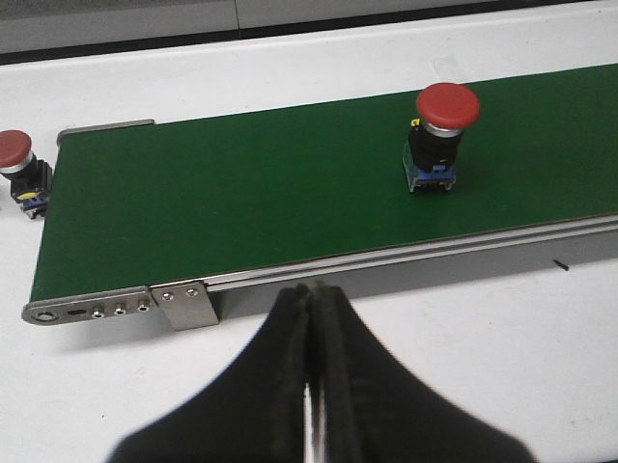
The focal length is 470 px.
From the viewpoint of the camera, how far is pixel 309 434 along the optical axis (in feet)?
0.694

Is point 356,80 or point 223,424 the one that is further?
point 356,80

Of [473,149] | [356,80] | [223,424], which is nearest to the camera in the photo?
[223,424]

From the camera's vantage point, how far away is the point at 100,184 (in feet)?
1.165

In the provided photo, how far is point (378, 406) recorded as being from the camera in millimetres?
68

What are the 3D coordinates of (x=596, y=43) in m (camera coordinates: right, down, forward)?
(0.329, -0.191, 0.548)

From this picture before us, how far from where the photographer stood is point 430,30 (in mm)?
569

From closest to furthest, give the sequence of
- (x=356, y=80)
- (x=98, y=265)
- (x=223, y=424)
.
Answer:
(x=223, y=424) < (x=98, y=265) < (x=356, y=80)

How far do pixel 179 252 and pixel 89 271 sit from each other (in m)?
0.058

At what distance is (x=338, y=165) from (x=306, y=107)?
69 mm

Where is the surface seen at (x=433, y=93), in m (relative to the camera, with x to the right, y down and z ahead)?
(0.077, -0.073, 0.296)

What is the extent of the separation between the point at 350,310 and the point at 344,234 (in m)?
0.222

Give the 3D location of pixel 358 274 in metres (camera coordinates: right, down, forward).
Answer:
(0.040, 0.052, 0.385)

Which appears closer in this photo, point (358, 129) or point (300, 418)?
point (300, 418)

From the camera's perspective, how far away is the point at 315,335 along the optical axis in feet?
0.349

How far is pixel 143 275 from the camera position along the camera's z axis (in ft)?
1.015

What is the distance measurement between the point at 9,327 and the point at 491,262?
15.00 inches

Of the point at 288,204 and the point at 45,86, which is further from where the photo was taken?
the point at 45,86

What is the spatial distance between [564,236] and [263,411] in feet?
1.091

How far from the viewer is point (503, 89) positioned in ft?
1.325

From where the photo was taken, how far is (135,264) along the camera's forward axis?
1.031 ft

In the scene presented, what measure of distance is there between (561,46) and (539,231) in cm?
32.6

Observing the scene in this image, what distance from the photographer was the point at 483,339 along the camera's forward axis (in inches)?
13.83
